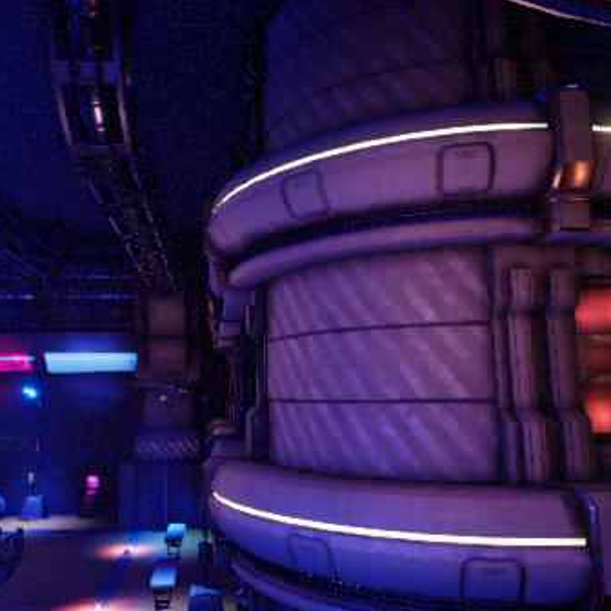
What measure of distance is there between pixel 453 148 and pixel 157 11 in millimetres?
6502

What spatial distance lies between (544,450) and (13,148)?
15.2 m

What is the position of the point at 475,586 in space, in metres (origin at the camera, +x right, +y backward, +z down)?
(1.81, -6.52, 3.05)

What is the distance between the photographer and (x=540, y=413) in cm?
753

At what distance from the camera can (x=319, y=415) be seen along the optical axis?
27.6 ft

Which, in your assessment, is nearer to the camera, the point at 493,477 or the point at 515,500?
the point at 515,500

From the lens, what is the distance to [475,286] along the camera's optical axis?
309 inches

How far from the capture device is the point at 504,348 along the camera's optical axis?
7646 millimetres

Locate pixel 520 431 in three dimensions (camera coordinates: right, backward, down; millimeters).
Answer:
(2566, -7308, 1531)

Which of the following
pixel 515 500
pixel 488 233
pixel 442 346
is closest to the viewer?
pixel 515 500

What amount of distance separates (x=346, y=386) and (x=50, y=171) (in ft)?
44.7

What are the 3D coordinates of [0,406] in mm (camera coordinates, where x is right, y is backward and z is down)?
(-15218, -27676, 5026)

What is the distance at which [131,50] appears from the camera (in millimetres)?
11444

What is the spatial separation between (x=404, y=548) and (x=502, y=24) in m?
6.93

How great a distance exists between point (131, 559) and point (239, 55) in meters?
17.1

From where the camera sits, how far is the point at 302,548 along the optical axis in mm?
7243

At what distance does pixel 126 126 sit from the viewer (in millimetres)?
9582

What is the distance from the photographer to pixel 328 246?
7.88 meters

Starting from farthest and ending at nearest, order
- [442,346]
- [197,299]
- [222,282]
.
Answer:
[197,299]
[222,282]
[442,346]

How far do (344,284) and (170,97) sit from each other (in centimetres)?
773

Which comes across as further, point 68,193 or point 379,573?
point 68,193

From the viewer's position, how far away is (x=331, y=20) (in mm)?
9017

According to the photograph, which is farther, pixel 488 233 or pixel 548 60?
pixel 548 60
